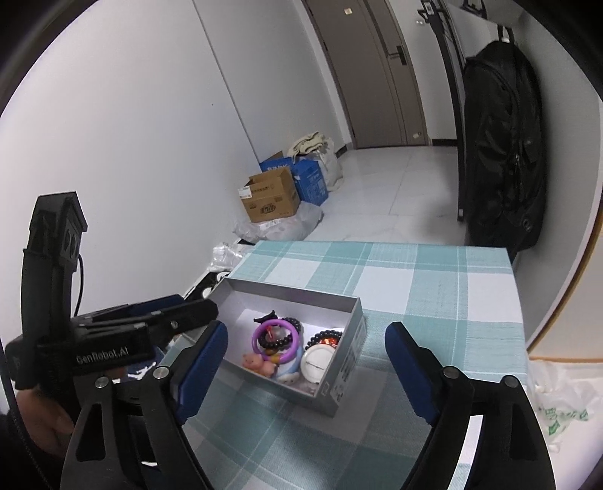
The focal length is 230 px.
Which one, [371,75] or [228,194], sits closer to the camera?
[228,194]

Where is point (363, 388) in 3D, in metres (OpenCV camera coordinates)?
(0.052, 0.118, 0.189)

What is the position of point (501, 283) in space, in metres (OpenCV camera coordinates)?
(0.237, 0.027, 0.208)

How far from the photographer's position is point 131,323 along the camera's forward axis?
0.344 ft

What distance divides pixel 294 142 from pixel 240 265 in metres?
1.503

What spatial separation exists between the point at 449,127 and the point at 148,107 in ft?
7.873

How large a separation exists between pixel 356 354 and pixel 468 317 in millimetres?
129

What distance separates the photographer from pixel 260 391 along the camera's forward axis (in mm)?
214

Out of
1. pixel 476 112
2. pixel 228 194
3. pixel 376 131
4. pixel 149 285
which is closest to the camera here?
pixel 476 112

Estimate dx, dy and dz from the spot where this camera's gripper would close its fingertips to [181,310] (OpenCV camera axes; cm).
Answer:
(-8.2, -0.4, 0.4)

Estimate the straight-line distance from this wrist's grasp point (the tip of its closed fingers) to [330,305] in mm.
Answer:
97

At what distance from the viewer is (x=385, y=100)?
5.971ft

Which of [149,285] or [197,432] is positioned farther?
[149,285]

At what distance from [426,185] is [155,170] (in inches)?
60.24

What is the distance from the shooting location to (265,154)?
54.37 inches

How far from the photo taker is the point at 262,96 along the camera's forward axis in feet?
4.129

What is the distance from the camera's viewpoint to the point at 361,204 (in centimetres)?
134.5

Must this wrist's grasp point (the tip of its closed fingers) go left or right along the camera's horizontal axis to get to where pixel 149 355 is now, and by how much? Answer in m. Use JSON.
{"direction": "left", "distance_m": 0.082}

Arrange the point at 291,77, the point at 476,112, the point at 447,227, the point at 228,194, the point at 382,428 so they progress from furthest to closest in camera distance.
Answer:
the point at 291,77, the point at 228,194, the point at 447,227, the point at 476,112, the point at 382,428

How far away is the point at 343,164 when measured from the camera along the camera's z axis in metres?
2.052

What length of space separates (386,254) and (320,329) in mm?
148

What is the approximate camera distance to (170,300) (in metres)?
0.194

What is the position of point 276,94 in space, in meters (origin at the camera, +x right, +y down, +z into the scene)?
(-0.218, -1.209, 1.365)

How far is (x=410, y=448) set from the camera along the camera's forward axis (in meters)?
0.128

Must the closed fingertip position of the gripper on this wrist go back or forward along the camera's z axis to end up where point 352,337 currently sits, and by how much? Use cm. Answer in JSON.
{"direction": "forward", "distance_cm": 6.0}

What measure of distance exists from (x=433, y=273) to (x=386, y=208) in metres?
1.058

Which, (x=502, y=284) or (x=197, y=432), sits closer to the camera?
(x=197, y=432)
